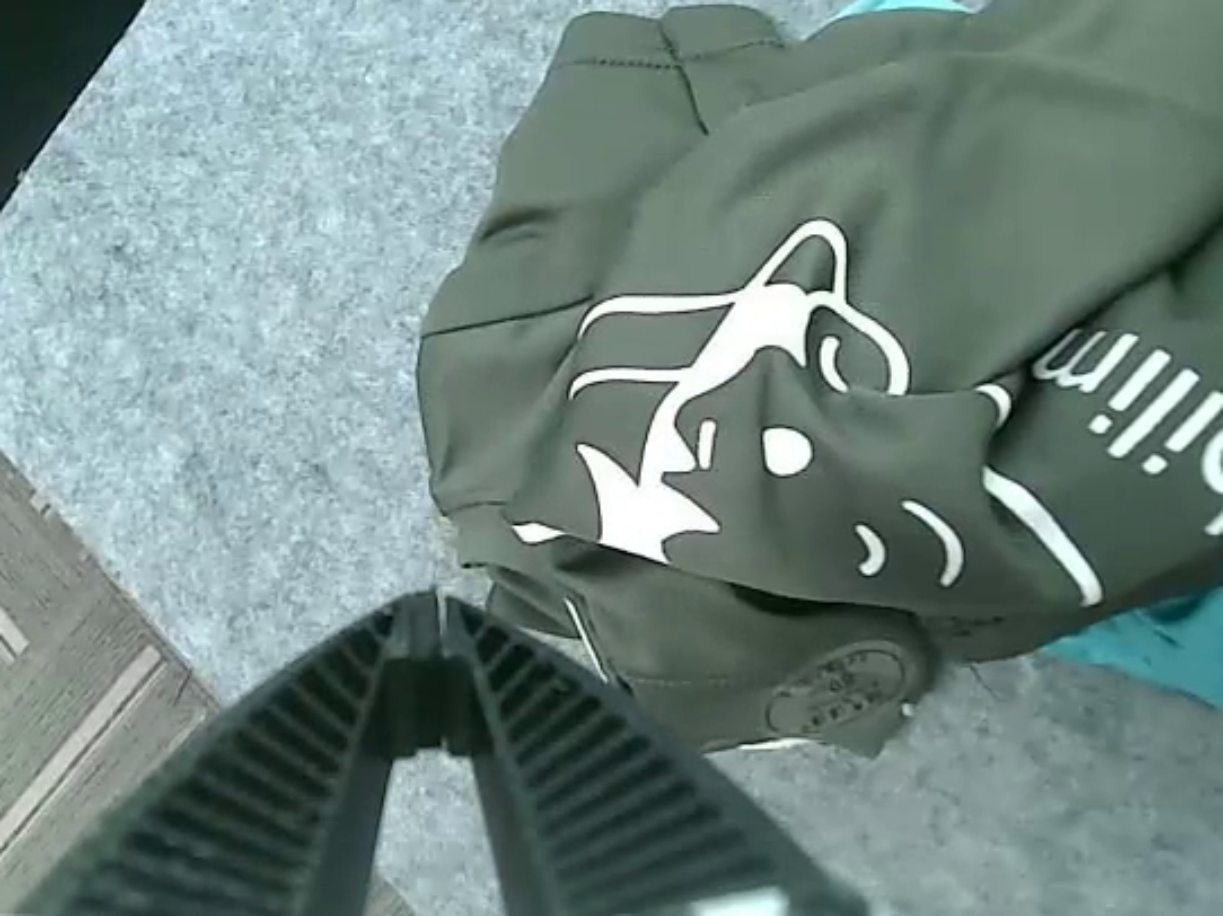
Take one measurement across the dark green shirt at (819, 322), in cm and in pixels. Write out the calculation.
Actual span: about 16.4 cm
Opposite edges: (819, 34), (819, 741)
Span in the image = 741 - 34 = 707 px
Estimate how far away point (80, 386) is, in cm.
35.1
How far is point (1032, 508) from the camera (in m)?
0.182
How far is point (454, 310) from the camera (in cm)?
29.7
